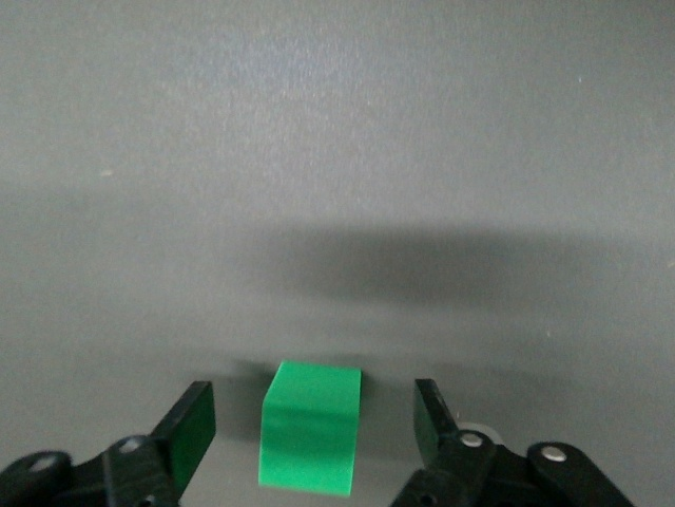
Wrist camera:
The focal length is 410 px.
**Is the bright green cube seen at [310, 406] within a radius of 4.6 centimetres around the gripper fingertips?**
yes

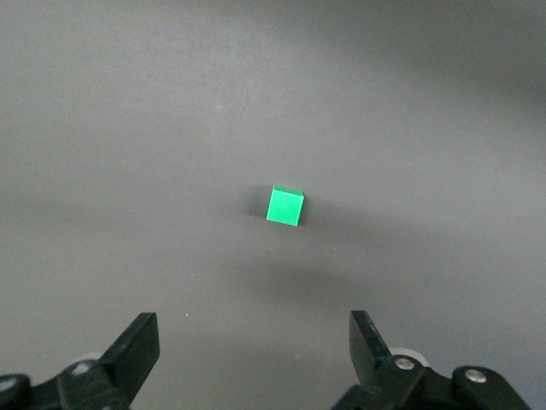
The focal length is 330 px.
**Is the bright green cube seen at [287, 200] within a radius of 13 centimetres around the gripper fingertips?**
no

